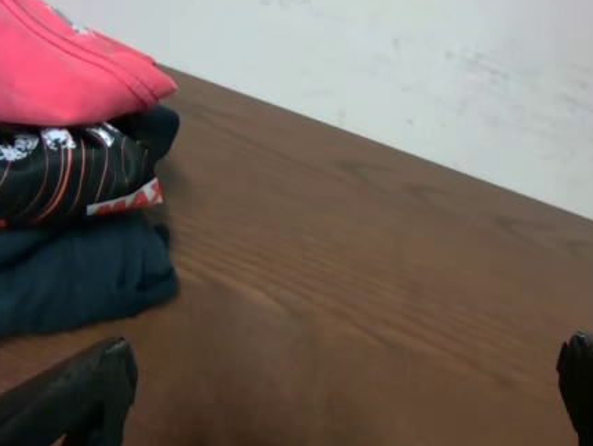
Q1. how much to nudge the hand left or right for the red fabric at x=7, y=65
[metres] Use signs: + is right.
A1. -0.160

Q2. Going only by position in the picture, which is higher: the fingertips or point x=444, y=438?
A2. the fingertips

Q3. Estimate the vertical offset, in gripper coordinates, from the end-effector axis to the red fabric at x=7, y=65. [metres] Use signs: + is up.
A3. 0.037

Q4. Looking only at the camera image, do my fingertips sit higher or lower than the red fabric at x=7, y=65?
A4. lower

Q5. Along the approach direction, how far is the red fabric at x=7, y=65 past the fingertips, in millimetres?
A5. 144

